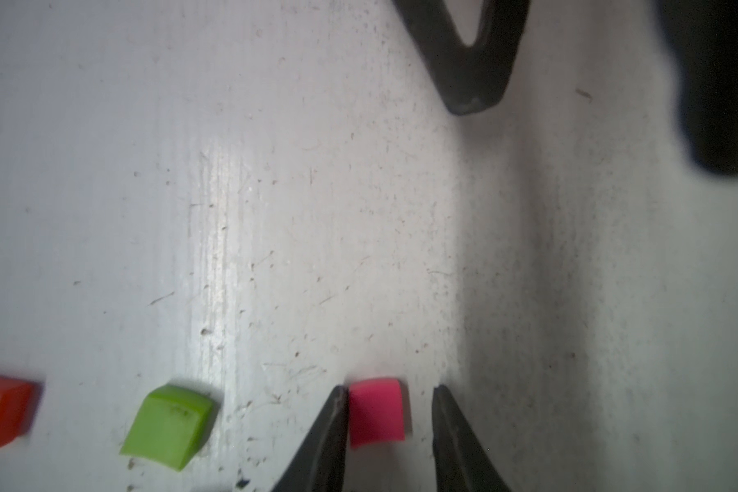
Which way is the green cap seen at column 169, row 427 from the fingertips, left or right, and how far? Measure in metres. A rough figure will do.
0.07 m left, more or less.
